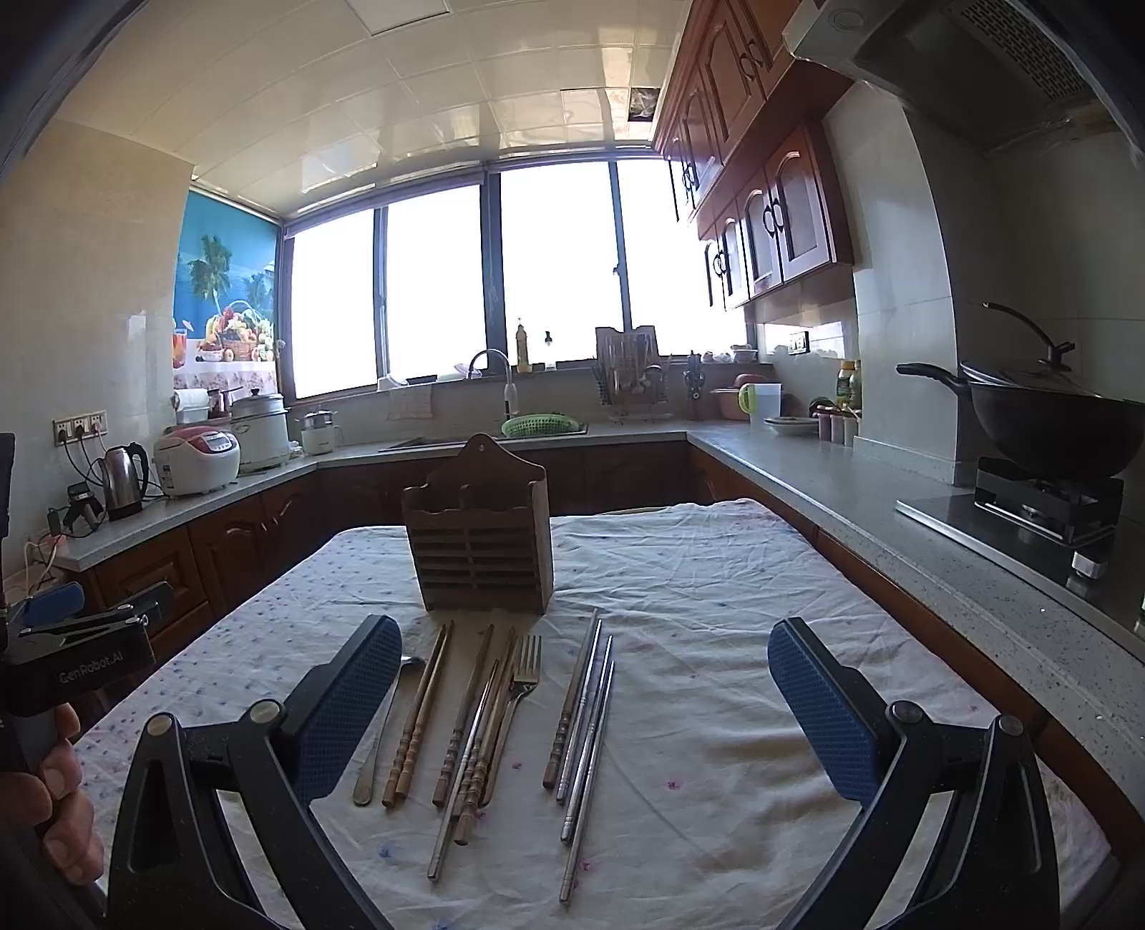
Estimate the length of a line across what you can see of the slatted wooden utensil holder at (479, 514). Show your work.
Physical span: about 19.2 cm
Edge pixels: (471, 437), (481, 609)
Span in the image = sqrt((481 - 471)^2 + (609 - 437)^2) = 172 px
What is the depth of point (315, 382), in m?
2.180
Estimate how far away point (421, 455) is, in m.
1.508
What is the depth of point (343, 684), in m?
0.074
